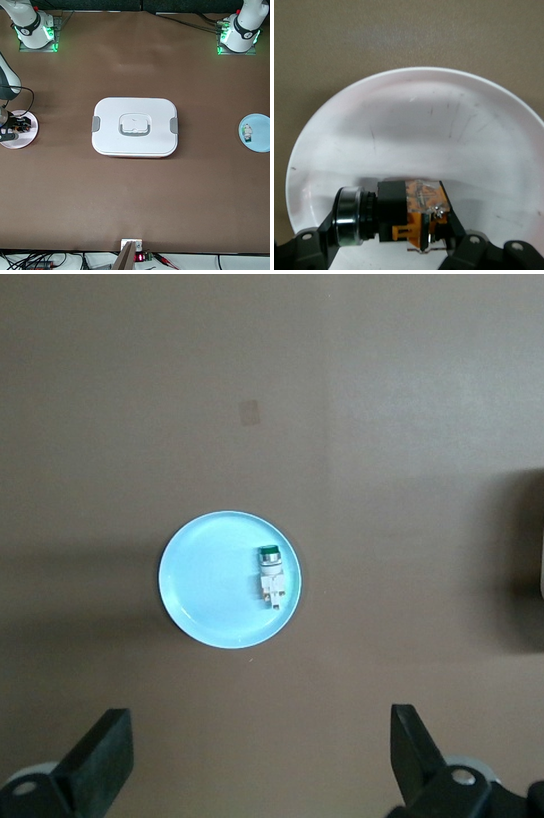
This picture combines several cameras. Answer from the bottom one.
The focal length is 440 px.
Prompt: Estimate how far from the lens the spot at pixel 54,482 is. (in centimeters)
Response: 57.1

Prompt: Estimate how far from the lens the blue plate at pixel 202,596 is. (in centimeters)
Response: 58.8

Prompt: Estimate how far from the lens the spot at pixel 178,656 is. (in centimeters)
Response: 61.0

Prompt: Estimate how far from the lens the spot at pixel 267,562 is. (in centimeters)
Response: 55.6

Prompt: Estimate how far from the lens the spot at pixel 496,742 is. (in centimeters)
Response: 62.0

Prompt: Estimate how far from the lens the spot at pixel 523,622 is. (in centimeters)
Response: 58.8

